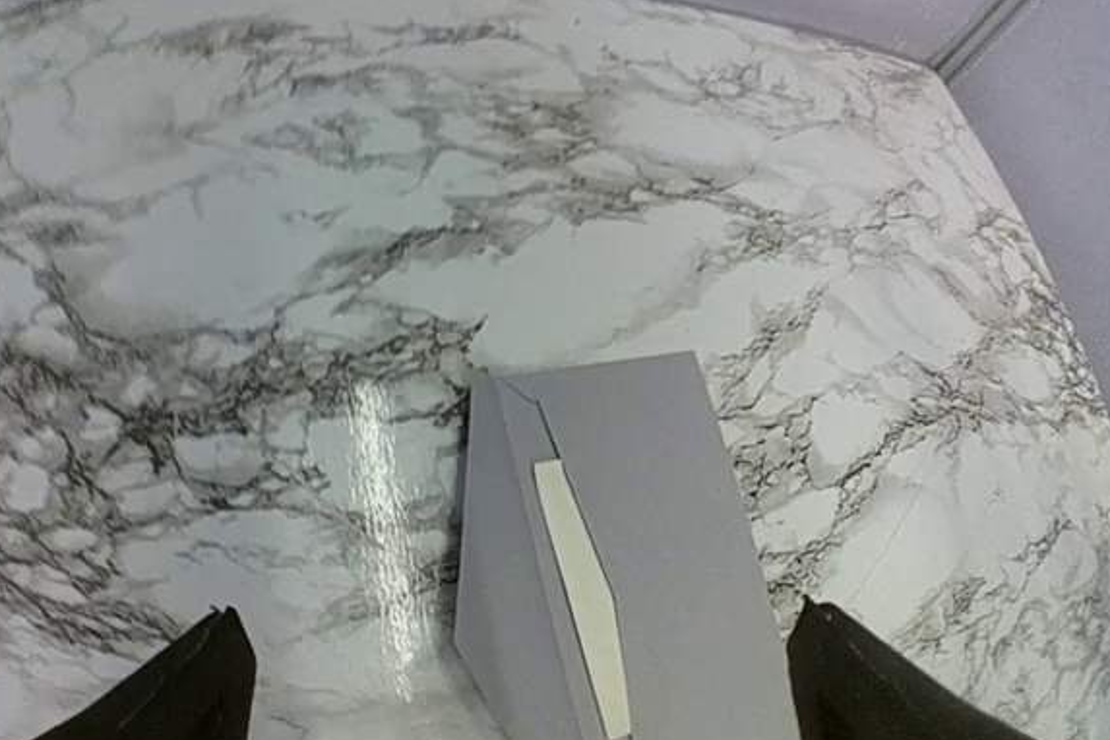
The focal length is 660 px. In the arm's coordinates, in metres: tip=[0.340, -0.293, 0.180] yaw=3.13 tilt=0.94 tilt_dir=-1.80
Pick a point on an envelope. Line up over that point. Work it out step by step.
Envelope: at (601, 465)
Spot straight below the gripper: (402, 637)
Gap right in the image ≈ 0.089 m
Gap up in the image ≈ 0.078 m
Image right, in the arm's axes = (cos(yaw), sin(yaw)) = (cos(3.13), sin(3.13)) = (-1.000, 0.012)
Image up, in the arm's axes = (-sin(yaw), cos(yaw)) = (-0.012, -1.000)
Move = gap right × image right + gap up × image up = 0.089 × (-1.000, 0.012) + 0.078 × (-0.012, -1.000) = (-0.090, -0.077) m
Target = tip + move = (0.340, -0.293) + (-0.090, -0.077) = (0.250, -0.370) m
Distance to move = √((-0.090)² + (-0.077)²) = 0.118 m
Already lined up (within 0.02 m)? 0.118 ≥ 0.02, so no
